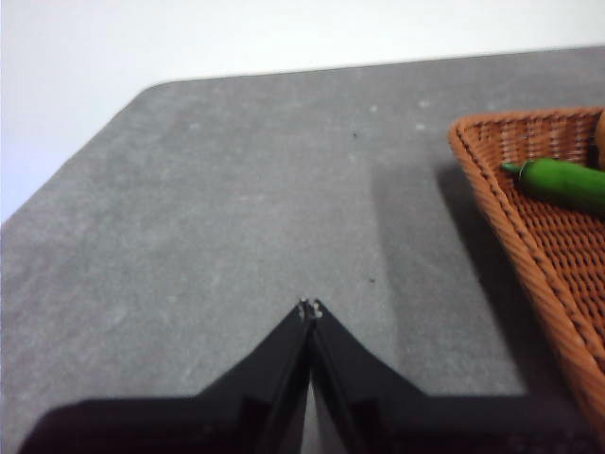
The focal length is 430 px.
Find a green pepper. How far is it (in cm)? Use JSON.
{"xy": [574, 186], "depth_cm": 31.1}
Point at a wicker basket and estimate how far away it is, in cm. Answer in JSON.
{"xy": [553, 243], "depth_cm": 30.0}
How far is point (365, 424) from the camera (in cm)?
6.4
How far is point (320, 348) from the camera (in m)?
0.10
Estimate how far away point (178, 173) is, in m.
0.46
